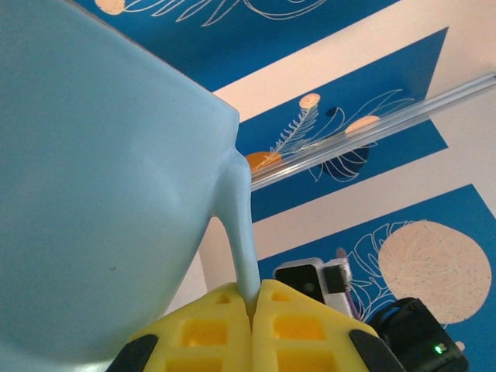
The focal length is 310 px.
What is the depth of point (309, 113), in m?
0.746
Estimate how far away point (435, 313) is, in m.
0.703
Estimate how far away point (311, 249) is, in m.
0.840
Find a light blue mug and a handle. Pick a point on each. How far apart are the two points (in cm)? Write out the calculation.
Light blue mug: pixel (121, 162), depth ~ 7.2 cm
Handle: pixel (233, 207), depth ~ 8.4 cm
Difference across the image ~ 2.8 cm
Depth difference = 8.4 - 7.2 = 1.2 cm
Total distance = sqrt(difference across the image**2 + depth difference**2) = sqrt(2.8**2 + 1.2**2) = 3.0 cm
